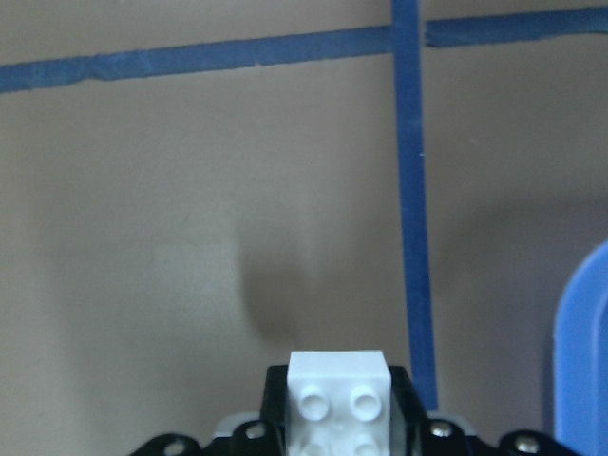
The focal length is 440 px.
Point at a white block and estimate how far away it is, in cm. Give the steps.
Position in the image: (338, 408)
Edge pixels: (288, 403), (389, 403)
Apparent size = 389 − 288 = 101 px
True size ≈ 3.1 cm
Depth = focal length × true size ÷ apparent size = 440 × 3.1 ÷ 101 = 13.5 cm
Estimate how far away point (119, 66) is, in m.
0.174
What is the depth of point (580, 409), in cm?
15.4
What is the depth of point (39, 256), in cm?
18.5
